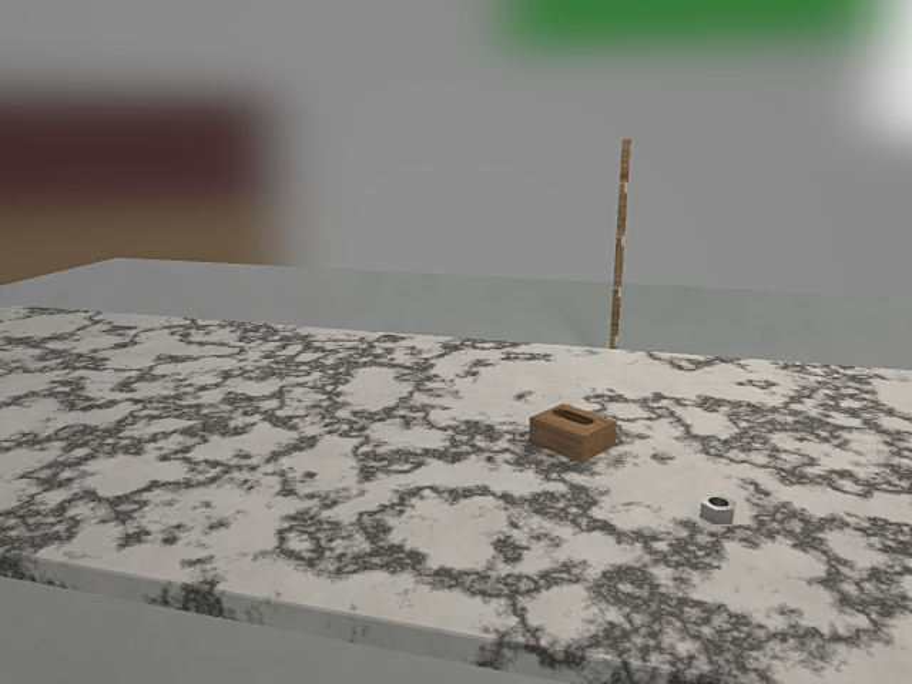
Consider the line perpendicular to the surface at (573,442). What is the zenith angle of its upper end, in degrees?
89
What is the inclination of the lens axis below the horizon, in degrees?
17
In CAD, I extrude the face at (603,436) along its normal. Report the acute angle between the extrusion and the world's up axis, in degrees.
89
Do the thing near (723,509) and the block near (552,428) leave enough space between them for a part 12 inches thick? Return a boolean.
false
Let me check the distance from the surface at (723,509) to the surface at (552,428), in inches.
9
